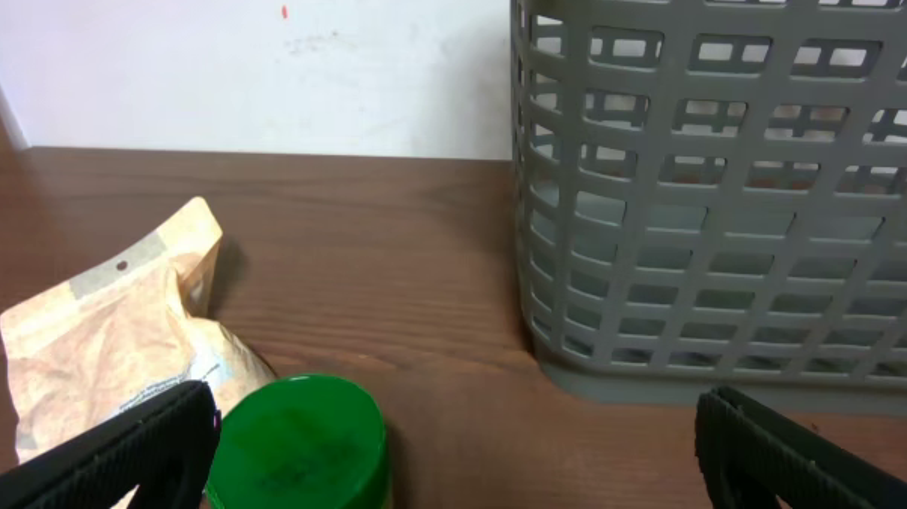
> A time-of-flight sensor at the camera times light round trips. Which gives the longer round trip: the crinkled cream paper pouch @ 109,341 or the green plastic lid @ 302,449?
The crinkled cream paper pouch
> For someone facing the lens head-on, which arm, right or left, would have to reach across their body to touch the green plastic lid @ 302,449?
Left
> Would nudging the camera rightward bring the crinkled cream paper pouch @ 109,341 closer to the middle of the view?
No
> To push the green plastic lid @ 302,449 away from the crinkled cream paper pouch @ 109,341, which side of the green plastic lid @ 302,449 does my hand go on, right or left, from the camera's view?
Left
